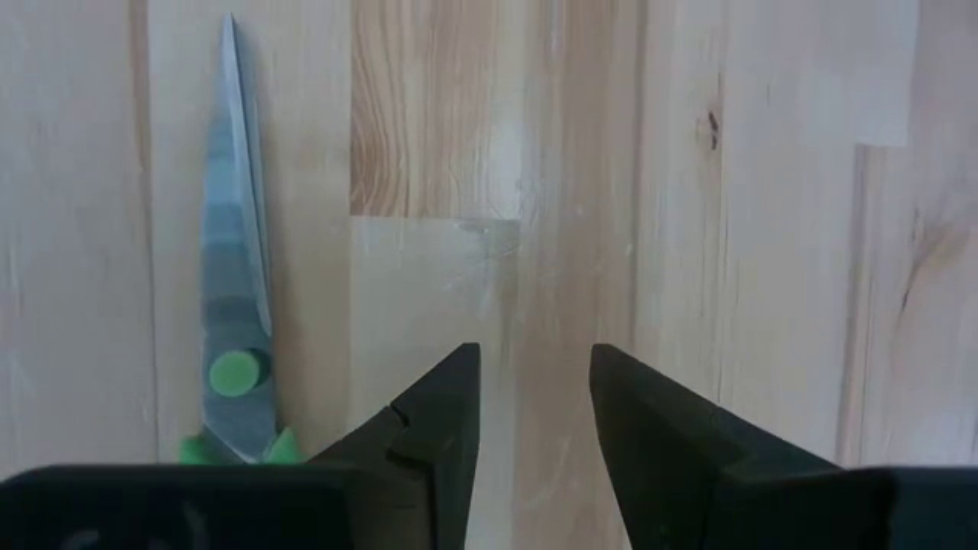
In this wrist-cam shot, should you move up or down to point straight at the green-handled scissors? Answer in a sentence. Go down.
Checking alignment with the green-handled scissors: does the arm go left or right? Tell me briefly. Left!
How far is the green-handled scissors from me, looking through this camera? Tell me briefly. 11.5 centimetres, roughly.
